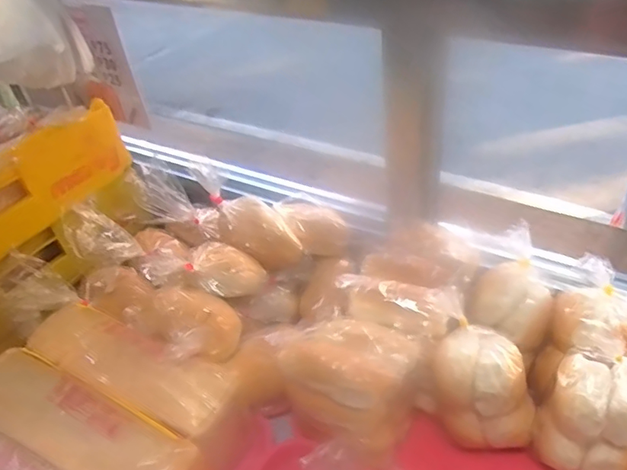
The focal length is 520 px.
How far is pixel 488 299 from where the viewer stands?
613 mm

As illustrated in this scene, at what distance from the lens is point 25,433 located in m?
0.57

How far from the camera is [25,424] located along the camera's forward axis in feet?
1.91

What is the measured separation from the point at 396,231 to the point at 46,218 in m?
0.54

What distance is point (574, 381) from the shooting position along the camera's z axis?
0.52m

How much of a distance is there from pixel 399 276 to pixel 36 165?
1.780 ft

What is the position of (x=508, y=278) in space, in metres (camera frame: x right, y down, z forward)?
(0.240, 0.055, 0.619)

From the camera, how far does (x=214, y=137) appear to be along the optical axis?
1182 mm

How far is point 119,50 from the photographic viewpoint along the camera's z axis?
36.88 inches

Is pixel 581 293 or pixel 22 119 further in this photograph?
pixel 22 119

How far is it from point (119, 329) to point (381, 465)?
1.227 feet

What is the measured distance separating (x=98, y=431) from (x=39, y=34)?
0.52m

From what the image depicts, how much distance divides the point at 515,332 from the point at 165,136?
0.79 m

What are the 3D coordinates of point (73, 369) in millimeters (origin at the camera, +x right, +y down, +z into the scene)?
(-296, 169, 646)

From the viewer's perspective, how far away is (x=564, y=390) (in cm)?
51.8

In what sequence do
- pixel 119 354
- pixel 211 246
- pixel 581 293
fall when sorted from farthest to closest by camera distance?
1. pixel 211 246
2. pixel 119 354
3. pixel 581 293

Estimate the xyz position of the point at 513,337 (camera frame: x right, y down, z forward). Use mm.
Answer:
(245, 127, 608)

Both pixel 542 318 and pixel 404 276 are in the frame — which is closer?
pixel 542 318

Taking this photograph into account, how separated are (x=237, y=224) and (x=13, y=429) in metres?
0.37

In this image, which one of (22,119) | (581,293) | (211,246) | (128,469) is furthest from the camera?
(22,119)

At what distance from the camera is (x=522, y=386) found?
0.55 m

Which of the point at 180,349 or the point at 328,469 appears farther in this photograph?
the point at 180,349

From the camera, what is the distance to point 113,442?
0.55 m
